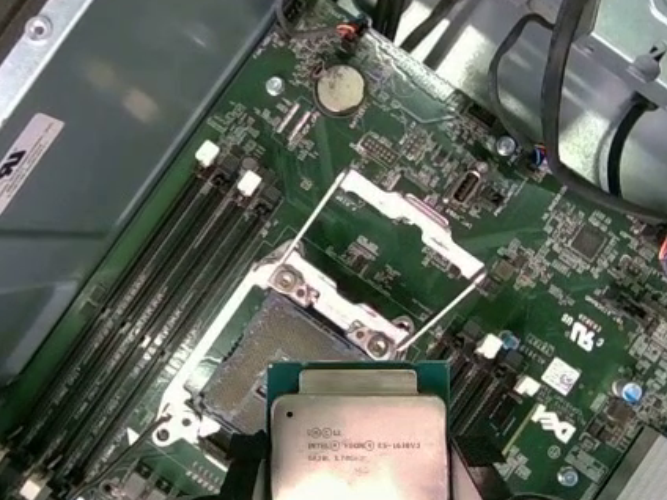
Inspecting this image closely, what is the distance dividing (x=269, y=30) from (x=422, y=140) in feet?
0.262

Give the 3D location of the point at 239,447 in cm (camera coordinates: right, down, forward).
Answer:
(-2.1, 4.4, 14.2)

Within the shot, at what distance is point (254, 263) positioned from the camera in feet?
0.851

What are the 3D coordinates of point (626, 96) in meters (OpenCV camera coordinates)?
(0.131, -0.069, 0.275)

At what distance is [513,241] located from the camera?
0.264 meters

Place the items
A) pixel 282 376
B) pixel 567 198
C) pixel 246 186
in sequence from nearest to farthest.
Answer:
1. pixel 282 376
2. pixel 246 186
3. pixel 567 198

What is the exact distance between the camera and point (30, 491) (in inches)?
9.55

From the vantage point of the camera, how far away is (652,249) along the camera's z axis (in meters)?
0.266

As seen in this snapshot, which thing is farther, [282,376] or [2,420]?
[2,420]

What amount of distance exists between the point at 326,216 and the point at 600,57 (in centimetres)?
12.0

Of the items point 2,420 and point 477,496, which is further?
point 2,420

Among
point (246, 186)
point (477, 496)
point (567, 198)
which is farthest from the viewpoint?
point (567, 198)

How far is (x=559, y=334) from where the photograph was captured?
0.265 m

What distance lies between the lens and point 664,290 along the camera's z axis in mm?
266

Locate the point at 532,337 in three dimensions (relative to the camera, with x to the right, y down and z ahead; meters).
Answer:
(0.084, 0.036, 0.265)

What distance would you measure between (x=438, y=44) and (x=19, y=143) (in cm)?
19.2

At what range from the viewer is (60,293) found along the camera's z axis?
0.253 meters

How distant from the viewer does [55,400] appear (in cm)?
26.0

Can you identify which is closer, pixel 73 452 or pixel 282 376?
pixel 282 376

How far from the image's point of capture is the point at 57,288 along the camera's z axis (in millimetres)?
247

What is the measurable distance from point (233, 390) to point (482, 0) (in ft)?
0.666

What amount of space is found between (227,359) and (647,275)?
0.592 ft

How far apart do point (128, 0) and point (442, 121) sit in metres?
0.155
